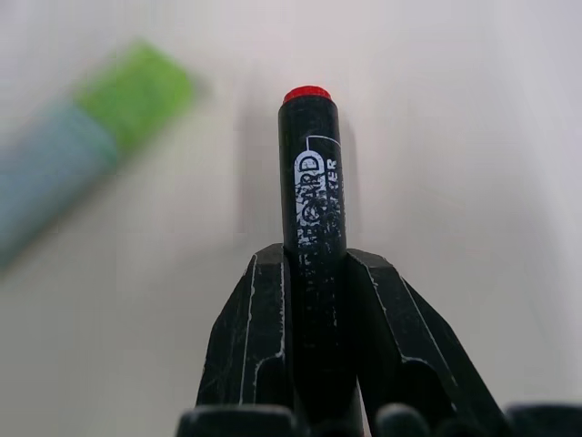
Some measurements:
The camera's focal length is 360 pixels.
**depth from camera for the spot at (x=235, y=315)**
6.6 cm

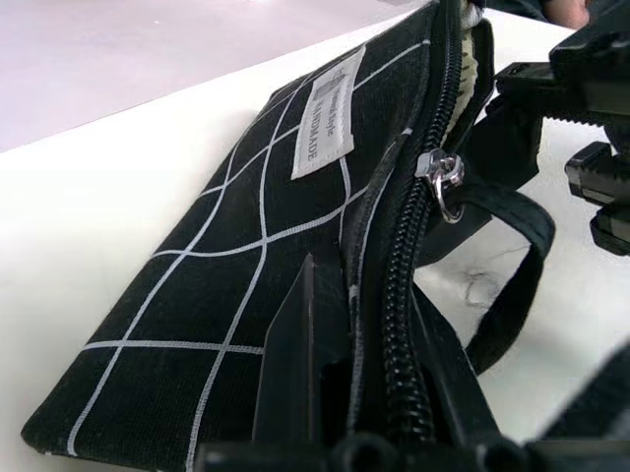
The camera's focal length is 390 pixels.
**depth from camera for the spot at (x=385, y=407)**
5.9 cm

